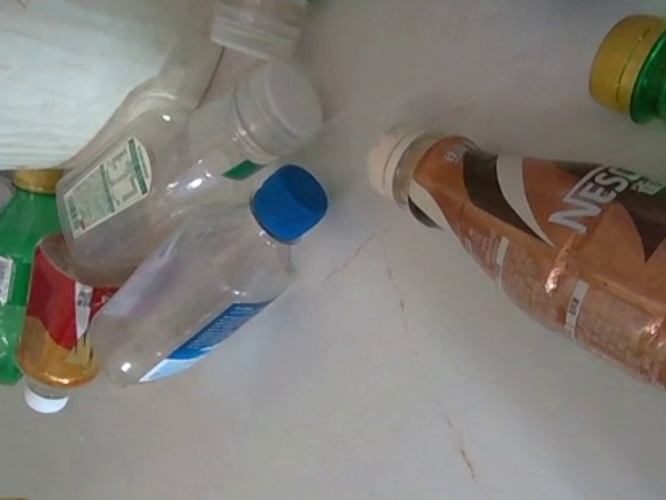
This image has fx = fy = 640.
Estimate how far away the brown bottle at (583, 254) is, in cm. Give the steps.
True size ≈ 5.3 cm
Edges: (556, 329), (616, 168)
Size in pixels = sqrt((616 - 556)^2 + (329 - 168)^2) = 172 px
Depth = focal length * true size / size in pixels = 640 * 5.3 / 172 = 19.7 cm
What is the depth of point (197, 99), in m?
0.352
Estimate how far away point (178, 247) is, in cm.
31.5
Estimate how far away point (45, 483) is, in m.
0.518
